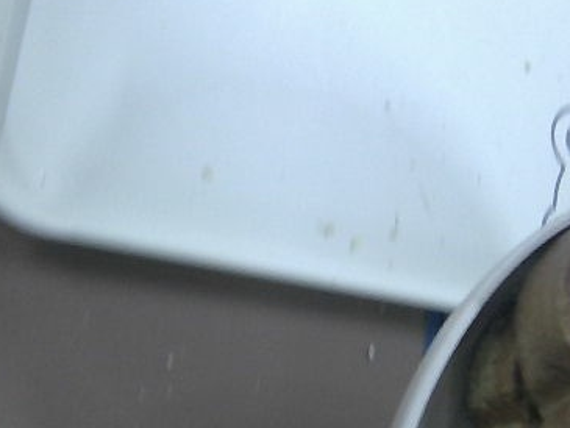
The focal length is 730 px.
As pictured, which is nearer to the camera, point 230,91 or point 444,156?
point 230,91

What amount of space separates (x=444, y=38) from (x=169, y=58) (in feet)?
0.43

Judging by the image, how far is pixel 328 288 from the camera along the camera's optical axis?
285 millimetres

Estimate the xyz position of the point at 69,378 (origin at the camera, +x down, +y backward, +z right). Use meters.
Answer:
(0.054, -0.240, -0.071)

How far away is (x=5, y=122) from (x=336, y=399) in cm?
15.5

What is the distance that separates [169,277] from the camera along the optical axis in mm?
261

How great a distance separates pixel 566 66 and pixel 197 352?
0.24m

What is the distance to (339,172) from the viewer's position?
0.30 meters

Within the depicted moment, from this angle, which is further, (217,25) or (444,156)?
(444,156)

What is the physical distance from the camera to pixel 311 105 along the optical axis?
0.973 feet

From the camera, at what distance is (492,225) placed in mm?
324

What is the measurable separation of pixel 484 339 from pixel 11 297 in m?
0.15

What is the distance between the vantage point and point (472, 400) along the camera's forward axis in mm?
168

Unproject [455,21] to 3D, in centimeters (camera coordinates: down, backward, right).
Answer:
(-9.0, -33.9, 7.9)

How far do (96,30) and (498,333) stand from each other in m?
0.18

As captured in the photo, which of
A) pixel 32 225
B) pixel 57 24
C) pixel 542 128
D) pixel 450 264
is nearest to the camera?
pixel 32 225

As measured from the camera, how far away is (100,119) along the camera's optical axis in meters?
0.26

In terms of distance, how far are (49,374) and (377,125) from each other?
0.534 feet

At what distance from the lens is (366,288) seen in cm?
28.8

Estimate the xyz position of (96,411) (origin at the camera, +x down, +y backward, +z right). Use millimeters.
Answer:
(66, -242, -63)

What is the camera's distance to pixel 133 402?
247mm

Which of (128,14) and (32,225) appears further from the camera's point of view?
(128,14)

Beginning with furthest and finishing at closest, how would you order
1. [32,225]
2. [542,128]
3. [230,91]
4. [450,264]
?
[542,128] → [450,264] → [230,91] → [32,225]
